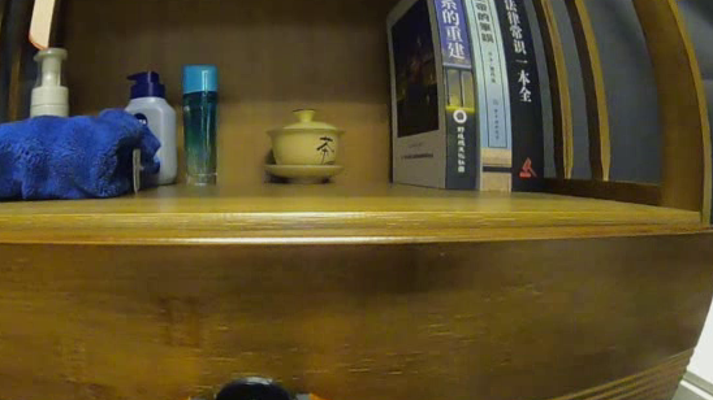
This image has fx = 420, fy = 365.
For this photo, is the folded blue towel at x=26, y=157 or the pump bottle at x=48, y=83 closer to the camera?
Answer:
The closer one is the folded blue towel.
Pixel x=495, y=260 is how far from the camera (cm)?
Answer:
Maybe 16.1 centimeters.
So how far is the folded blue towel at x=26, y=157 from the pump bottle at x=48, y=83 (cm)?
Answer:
Estimated: 25.2 centimeters.
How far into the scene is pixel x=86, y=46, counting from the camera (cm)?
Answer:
I'd estimate 44.0 centimeters.
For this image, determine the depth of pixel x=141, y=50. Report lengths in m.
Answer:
Somewhere near 0.456 meters.
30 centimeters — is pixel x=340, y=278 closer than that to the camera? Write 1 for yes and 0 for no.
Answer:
1
